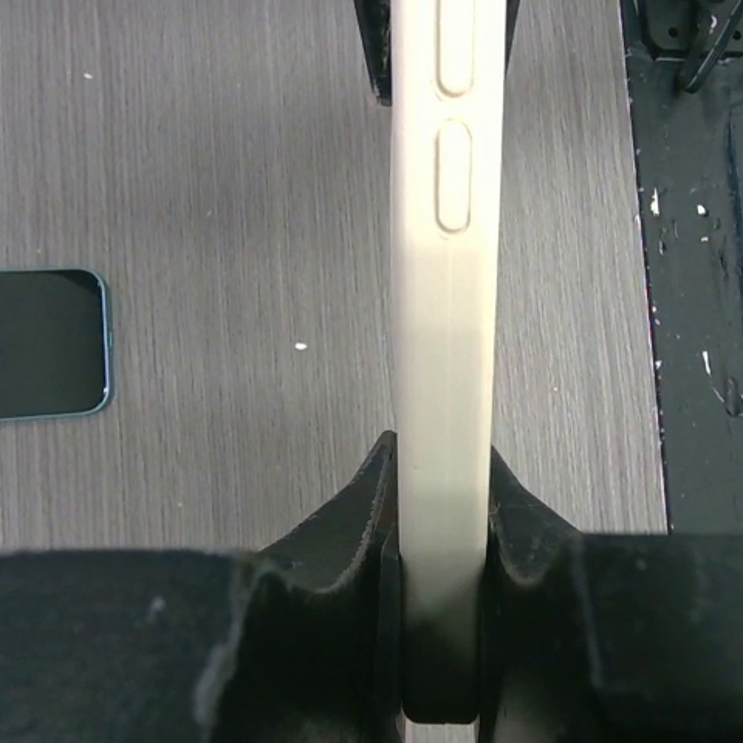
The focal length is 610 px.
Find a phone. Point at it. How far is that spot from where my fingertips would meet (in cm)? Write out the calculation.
Where the fingertips would meet: at (438, 449), depth ~ 14.9 cm
Phone: at (33, 328), depth ~ 28.4 cm
Ahead = object depth - fingertip depth = 28.4 - 14.9 = 13.5 cm
Right of the fingertips ~ -19.4 cm
Down from the fingertips ~ -4.0 cm
Straight-line distance = sqrt(ahead**2 + right**2 + down**2) = sqrt(13.5**2 + (-19.4)**2 + (-4.0)**2) = 24.0 cm
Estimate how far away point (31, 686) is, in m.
0.029
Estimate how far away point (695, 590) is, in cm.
3.3
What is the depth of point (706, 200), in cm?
34.9
